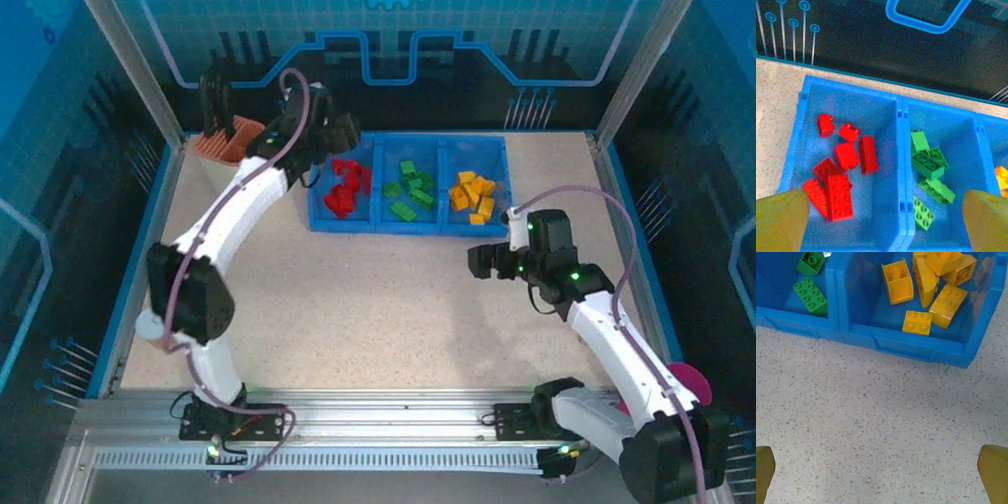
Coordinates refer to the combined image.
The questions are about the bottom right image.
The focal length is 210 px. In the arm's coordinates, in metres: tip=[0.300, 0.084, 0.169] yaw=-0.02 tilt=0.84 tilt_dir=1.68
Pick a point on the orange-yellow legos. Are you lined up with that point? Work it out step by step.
Orange-yellow legos: pixel (929, 284)
Spot straight below the gripper: (893, 458)
Gap right in the picture ≈ 0.059 m
Gap up in the picture ≈ 0.215 m
Picture right, in the arm's axes = (cos(yaw), sin(yaw)) = (cos(-0.02), sin(-0.02)) = (1.000, -0.020)
Picture up, in the arm's axes = (-sin(yaw), cos(yaw)) = (0.020, 1.000)
Move = gap right × picture right + gap up × picture up = 0.059 × (1.000, -0.020) + 0.215 × (0.020, 1.000) = (0.063, 0.214) m
Target = tip + move = (0.300, 0.084) + (0.063, 0.214) = (0.363, 0.298) m
Distance to move = √(0.063² + 0.214²) = 0.223 m
Lined up (within 0.02 m)? 0.223 ≥ 0.02, so no
